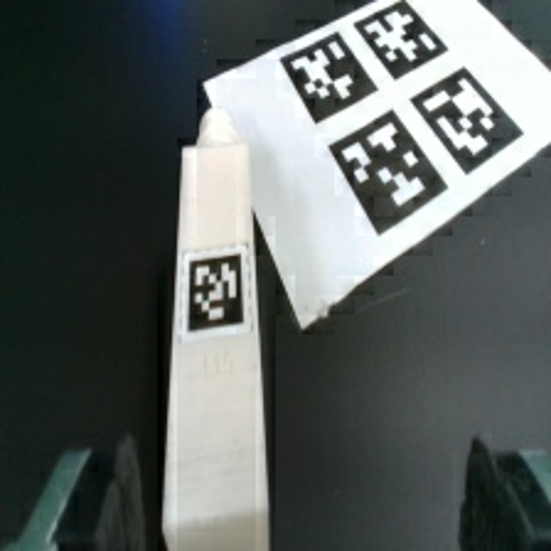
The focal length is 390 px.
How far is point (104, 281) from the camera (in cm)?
18.8
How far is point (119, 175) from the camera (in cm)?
21.9
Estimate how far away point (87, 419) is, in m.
0.16
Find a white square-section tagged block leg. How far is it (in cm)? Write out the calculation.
Pixel: (215, 284)
Endpoints: (181, 295), (250, 291)
Apparent span = sqrt((250 - 181)**2 + (295 - 291)**2) = 69 px
Actual span ~ 2.5 cm
Depth = focal length * actual span / apparent span = 390 * 2.5 / 69 = 14.1 cm
